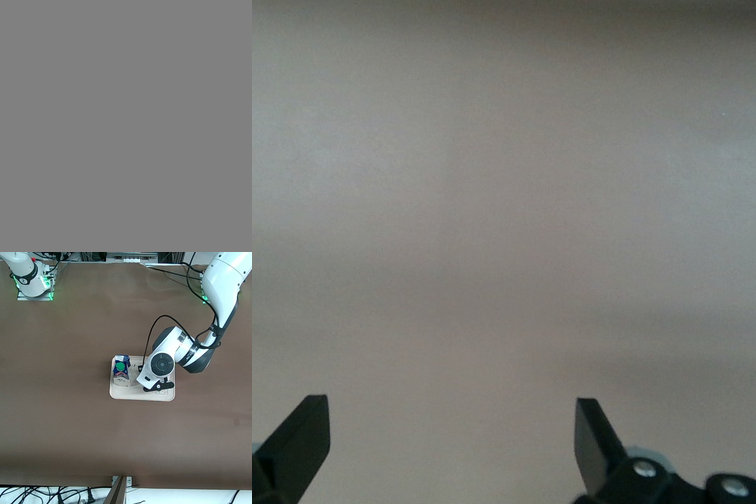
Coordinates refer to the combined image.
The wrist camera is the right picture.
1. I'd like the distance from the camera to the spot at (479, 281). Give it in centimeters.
56.8 centimeters
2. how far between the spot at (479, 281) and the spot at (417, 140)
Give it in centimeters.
20.3 centimeters
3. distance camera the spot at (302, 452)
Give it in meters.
0.124 meters
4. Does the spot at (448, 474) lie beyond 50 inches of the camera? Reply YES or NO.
NO
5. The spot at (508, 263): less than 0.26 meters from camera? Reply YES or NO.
NO
